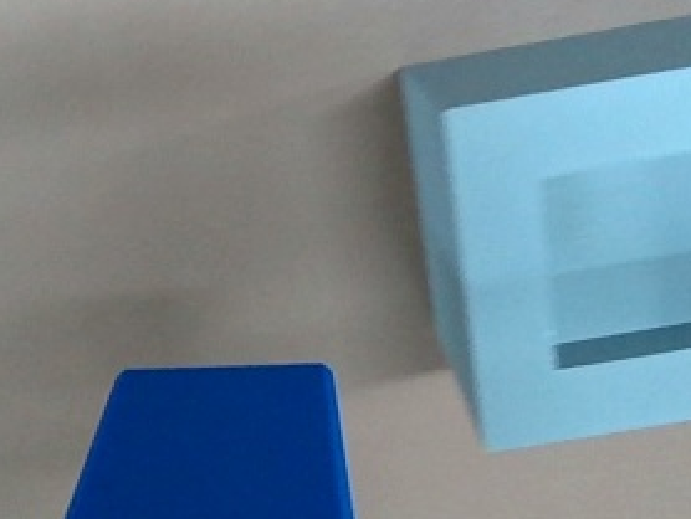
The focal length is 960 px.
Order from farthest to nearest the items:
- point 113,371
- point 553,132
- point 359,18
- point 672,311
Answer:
point 113,371 → point 359,18 → point 672,311 → point 553,132

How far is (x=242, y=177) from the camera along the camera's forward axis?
11.93 inches

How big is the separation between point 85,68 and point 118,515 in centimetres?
17.9

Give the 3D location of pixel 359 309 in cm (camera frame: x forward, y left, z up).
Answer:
(32.1, -0.4, -1.7)

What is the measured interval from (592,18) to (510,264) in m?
0.103

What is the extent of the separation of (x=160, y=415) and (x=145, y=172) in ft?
0.448

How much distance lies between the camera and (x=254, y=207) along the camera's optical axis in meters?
0.307

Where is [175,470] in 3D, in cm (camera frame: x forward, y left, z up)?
(16.0, 2.9, -3.6)

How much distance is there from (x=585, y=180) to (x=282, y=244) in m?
0.108

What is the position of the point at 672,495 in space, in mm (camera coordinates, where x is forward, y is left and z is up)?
(353, -117, -85)

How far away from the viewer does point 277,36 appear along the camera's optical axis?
290 millimetres

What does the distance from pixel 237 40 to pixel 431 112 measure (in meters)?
0.081

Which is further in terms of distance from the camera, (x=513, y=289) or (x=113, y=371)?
(x=113, y=371)

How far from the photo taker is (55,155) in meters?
0.296

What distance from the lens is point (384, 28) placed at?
0.958 ft

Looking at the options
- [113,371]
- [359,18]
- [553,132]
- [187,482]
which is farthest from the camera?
[113,371]

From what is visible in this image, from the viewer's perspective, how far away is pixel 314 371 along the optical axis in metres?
0.198

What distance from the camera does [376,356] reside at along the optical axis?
12.86 inches

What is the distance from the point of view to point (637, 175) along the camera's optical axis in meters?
0.240

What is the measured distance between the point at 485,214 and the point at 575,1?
100 mm

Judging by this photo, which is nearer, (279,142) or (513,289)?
(513,289)

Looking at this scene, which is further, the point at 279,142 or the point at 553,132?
the point at 279,142

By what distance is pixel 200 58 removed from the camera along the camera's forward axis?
29.0 centimetres
